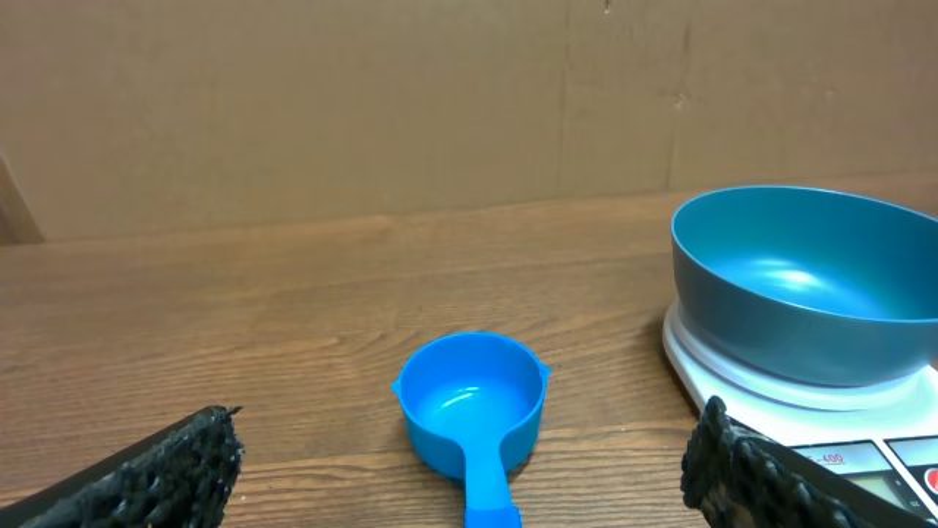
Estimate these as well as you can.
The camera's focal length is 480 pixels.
Robot self-check: advance 8 cm in gripper direction; still short of the small blue scoop? -> Yes.
How far are the pincers' tips from the scale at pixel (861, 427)? -> 28 cm.
